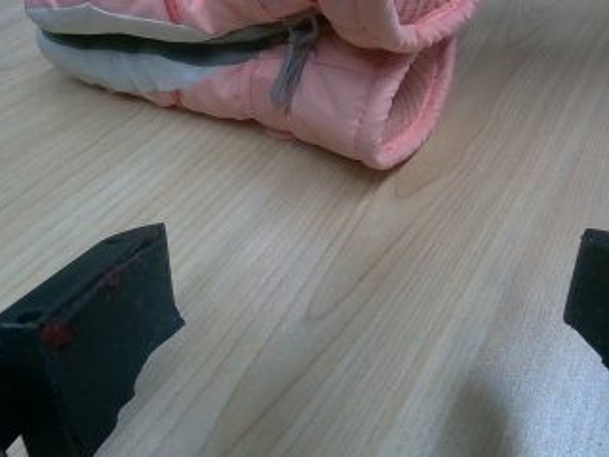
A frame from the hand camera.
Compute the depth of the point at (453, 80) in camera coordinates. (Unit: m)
That's 0.198 m.

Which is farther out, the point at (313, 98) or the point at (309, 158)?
The point at (309, 158) is the more distant one.

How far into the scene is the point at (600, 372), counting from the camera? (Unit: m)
Around 0.109 m.

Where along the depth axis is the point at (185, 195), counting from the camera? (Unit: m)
Roughly 0.163 m.

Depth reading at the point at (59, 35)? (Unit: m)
Approximately 0.196 m.

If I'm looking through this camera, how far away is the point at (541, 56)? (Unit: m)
Roughly 0.207 m.

